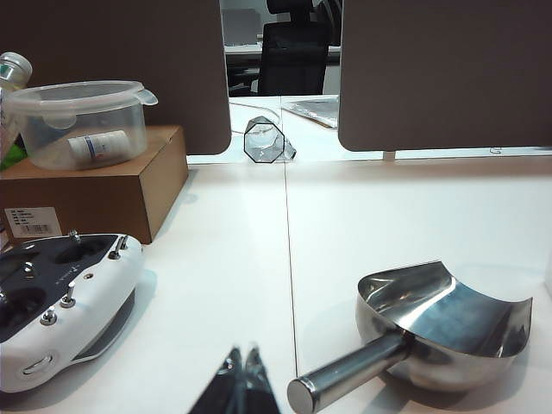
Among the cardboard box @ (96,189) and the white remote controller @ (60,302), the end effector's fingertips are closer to the white remote controller.
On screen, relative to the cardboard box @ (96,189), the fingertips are lower.
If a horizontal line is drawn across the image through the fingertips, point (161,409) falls below it.
